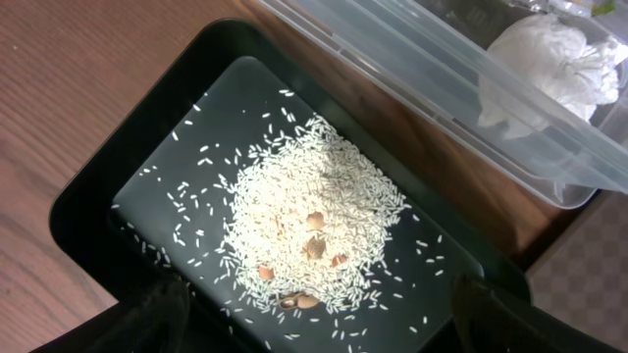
(1) how should u move the fingers to reach the black tray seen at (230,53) (side, height, depth)
A rough figure will do. Reply in plain English.
Solution: The fingertips will meet the black tray after a gripper-frame move of 2 inches to the left, 2 inches up and 7 inches forward.
